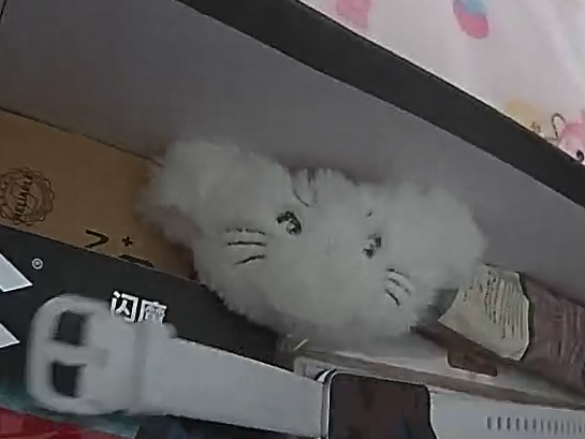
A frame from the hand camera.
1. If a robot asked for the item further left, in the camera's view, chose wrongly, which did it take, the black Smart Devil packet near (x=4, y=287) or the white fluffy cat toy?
the white fluffy cat toy
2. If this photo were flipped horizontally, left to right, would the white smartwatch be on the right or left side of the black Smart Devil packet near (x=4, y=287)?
left
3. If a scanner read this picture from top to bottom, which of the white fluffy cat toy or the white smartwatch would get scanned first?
the white fluffy cat toy
